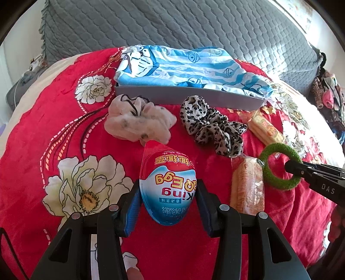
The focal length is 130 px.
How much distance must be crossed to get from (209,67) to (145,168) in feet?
1.205

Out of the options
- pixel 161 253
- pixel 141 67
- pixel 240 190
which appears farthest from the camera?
pixel 141 67

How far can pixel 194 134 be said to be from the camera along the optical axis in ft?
0.589

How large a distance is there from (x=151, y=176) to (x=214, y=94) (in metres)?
0.186

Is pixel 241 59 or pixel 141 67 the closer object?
pixel 141 67

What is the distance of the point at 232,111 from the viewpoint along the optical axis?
23.4 cm

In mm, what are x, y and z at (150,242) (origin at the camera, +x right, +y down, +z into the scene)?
(-20, 93, 105)

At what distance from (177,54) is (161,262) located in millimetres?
445

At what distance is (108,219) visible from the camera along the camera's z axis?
6.3cm

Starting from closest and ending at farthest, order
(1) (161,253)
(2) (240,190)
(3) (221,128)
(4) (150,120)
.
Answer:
(1) (161,253) < (2) (240,190) < (4) (150,120) < (3) (221,128)

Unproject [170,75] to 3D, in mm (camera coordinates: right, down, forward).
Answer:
(0, -162, 269)

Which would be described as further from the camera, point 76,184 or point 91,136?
point 91,136

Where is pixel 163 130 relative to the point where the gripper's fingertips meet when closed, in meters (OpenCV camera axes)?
(-0.007, -0.054, 0.015)

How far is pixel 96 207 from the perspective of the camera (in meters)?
0.129

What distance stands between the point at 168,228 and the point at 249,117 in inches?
8.48

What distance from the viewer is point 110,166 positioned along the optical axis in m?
0.152

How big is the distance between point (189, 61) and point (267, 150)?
1.075ft

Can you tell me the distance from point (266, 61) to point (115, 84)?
0.864m

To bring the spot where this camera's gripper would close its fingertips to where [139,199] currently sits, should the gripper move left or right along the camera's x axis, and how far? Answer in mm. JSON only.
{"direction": "left", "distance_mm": 24}

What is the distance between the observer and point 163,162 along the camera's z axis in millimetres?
101

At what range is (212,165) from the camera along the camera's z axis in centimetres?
16.0

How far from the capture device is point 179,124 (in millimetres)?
196

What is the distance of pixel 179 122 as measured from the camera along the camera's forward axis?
0.649 feet

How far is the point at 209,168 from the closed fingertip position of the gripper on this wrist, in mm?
56

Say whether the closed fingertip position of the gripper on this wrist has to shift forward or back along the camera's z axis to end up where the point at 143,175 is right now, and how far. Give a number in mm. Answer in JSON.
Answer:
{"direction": "back", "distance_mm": 28}

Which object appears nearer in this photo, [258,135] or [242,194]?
[242,194]

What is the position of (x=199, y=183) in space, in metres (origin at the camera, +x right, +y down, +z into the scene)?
(0.023, 0.029, 0.105)
